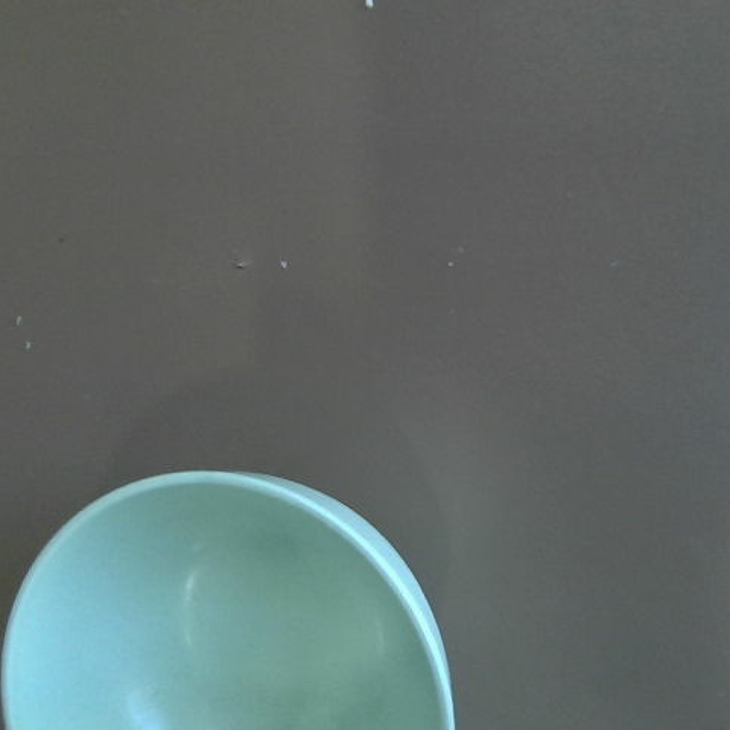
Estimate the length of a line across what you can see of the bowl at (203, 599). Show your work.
Actual size ≈ 13.0 cm
Edges: (15, 600), (425, 600)
Size in pixels = 425 - 15 = 410 px
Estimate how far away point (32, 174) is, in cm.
26.0
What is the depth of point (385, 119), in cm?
23.5
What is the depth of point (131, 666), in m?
0.243
